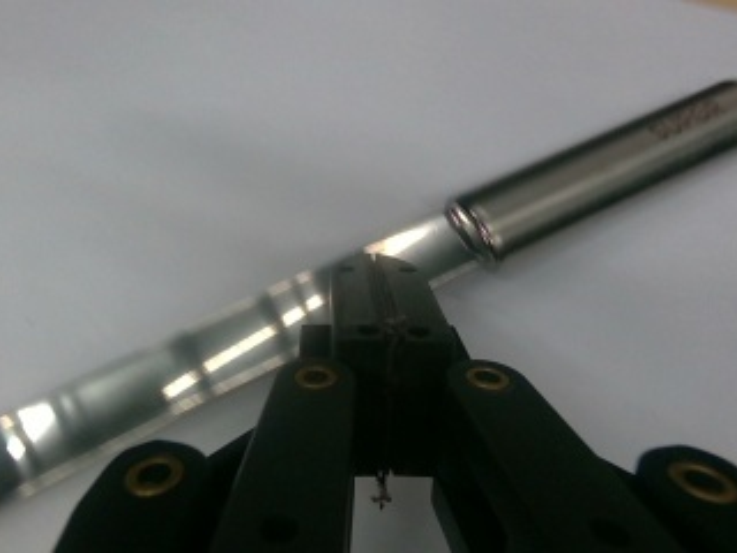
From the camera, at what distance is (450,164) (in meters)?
0.154

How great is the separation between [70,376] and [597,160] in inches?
6.05

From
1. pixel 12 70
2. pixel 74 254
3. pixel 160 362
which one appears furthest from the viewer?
pixel 12 70

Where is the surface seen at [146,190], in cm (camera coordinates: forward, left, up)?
(13.9, 6.4, 2.5)

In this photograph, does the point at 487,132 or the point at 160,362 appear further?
the point at 487,132

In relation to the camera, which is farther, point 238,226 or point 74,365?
point 238,226

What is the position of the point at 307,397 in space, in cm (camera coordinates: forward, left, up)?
(6.6, 0.8, -1.6)

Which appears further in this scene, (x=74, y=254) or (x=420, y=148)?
(x=420, y=148)

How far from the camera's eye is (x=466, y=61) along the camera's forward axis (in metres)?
0.173

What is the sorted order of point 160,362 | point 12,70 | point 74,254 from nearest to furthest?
1. point 160,362
2. point 74,254
3. point 12,70

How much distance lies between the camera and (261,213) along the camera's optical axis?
14.0 cm

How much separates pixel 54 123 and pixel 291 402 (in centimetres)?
13.4

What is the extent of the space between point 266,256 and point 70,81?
0.091 m

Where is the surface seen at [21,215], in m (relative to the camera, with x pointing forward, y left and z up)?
(0.131, 0.097, 0.017)

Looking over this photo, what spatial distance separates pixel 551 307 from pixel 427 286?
5.7cm

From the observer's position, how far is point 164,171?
0.142 meters

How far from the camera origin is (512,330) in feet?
0.435

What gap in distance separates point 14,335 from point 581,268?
15.0cm

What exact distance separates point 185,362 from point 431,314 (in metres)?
0.054

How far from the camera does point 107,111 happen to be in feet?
0.489

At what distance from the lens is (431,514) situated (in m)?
0.094

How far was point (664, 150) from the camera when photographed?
15.4cm

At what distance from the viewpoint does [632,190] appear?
0.152 metres
